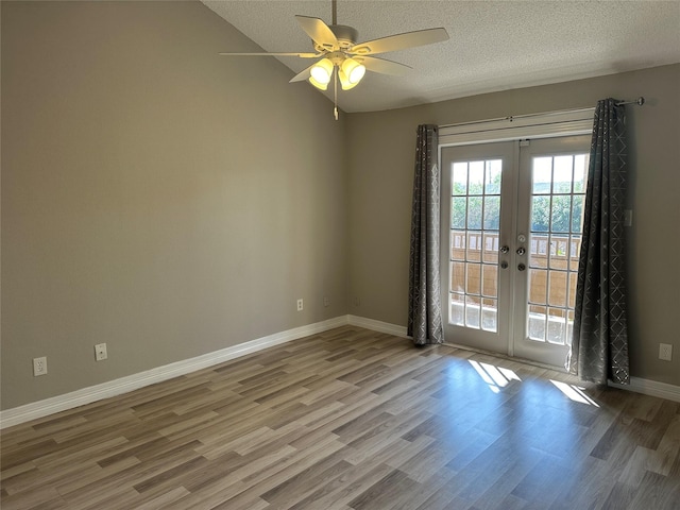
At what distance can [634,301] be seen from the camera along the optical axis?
355cm

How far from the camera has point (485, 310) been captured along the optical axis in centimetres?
459

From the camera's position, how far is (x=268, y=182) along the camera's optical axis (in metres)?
4.66

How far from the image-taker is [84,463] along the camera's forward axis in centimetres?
267

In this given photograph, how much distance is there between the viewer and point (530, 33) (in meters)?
3.31

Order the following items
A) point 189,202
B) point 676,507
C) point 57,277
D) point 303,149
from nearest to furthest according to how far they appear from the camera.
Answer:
point 676,507, point 57,277, point 189,202, point 303,149

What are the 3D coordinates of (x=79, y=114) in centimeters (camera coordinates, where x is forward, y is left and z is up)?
(329, 195, 105)

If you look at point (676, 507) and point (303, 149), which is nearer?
point (676, 507)

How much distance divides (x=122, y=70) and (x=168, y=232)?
1332mm

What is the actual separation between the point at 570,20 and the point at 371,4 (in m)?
1.43

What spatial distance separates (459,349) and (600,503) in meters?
2.45

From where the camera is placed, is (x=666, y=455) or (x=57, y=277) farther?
(x=57, y=277)

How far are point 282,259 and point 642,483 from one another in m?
3.56

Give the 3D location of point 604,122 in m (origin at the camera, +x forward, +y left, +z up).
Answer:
(3.49, -2.09, 1.05)

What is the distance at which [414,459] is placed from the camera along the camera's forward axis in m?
2.68

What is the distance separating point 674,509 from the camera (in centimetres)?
221

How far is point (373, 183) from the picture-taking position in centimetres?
531

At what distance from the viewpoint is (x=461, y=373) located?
4031mm

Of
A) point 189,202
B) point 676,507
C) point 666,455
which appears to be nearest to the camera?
point 676,507

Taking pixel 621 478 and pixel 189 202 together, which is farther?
pixel 189 202

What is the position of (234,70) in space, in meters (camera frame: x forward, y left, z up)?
(4.25, 1.02, 1.78)

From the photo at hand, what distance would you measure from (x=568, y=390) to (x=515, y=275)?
115cm

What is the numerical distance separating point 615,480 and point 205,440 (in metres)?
2.47
